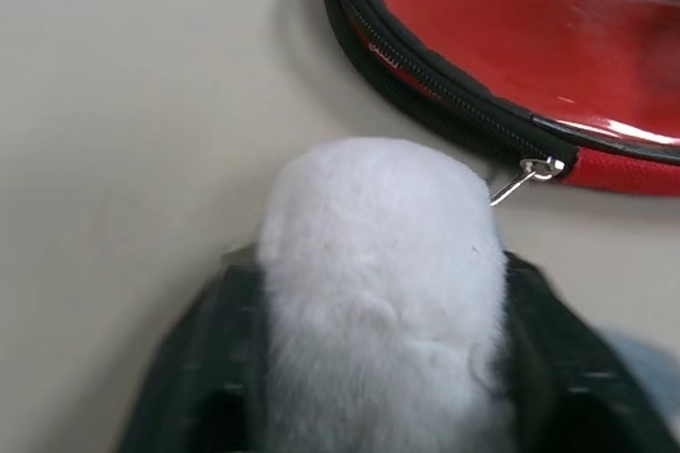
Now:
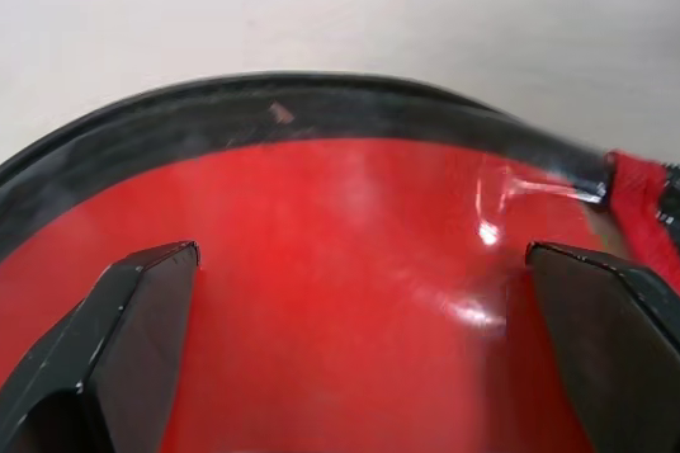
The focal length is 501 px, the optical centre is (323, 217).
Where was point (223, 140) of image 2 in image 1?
out of view
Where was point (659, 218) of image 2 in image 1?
out of view
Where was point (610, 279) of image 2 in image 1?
on the gripper
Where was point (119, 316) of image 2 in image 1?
on the gripper
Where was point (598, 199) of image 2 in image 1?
out of view
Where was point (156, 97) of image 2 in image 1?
out of view
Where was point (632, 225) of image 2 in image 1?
out of view
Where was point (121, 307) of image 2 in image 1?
on the gripper
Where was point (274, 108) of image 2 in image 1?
out of view
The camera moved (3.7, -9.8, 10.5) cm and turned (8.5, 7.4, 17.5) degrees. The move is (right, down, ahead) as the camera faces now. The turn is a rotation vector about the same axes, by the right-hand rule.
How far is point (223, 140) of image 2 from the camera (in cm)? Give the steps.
In image 1: out of view, so can't triangulate
Depth ≈ 12.6 cm
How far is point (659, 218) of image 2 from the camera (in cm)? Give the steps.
In image 1: out of view, so can't triangulate
Depth ≈ 11.0 cm
